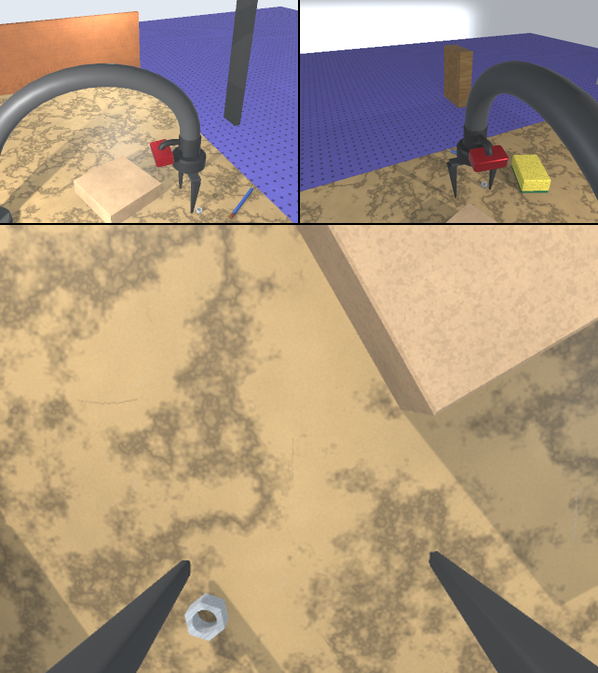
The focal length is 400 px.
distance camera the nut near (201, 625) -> About 14.7 centimeters from the camera.
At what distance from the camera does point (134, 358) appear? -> It's about 13.8 centimeters away.
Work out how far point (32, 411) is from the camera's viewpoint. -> Point (32, 411) sits about 14.2 centimeters away.
